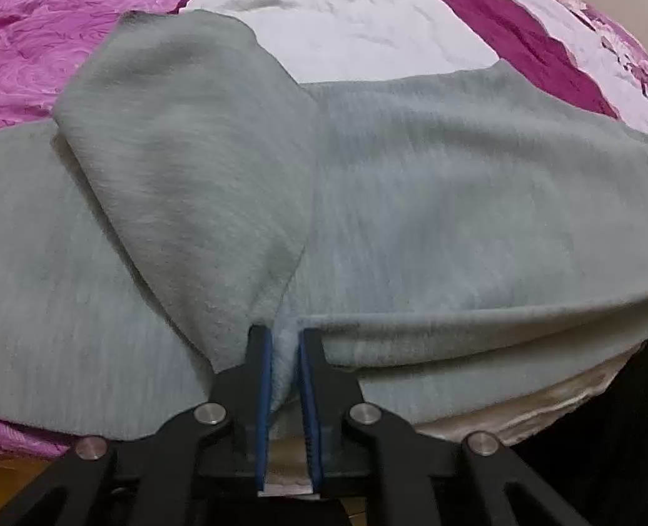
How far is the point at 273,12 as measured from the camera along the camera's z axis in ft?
0.851

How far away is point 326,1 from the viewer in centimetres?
29.0

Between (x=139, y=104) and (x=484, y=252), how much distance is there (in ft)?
0.543

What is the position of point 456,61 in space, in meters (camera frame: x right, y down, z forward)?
(0.112, -0.159, 0.265)

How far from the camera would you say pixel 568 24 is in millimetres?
434

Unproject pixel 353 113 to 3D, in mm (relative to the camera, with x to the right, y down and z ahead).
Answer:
(16, -75, 183)

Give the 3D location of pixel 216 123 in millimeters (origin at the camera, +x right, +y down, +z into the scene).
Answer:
(-42, -56, 141)

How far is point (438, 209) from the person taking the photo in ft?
0.539

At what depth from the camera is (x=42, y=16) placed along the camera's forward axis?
0.219m

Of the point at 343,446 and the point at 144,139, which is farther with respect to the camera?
the point at 144,139

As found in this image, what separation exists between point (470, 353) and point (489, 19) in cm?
40.6

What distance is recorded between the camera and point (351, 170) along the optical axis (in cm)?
16.7

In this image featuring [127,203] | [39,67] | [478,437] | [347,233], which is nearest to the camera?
[478,437]

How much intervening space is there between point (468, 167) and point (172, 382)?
6.55 inches

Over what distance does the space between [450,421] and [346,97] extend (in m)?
0.162

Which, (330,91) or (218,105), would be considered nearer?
(218,105)

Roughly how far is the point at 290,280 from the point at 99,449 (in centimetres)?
8.3

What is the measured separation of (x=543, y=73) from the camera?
299mm

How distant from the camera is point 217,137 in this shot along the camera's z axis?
0.450ft

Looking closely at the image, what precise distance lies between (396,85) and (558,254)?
0.131 meters

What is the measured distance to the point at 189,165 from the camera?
0.425 ft

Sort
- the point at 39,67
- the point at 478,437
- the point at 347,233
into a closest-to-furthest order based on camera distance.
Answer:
the point at 478,437 < the point at 347,233 < the point at 39,67

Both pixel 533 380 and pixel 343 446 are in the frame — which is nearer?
pixel 343 446
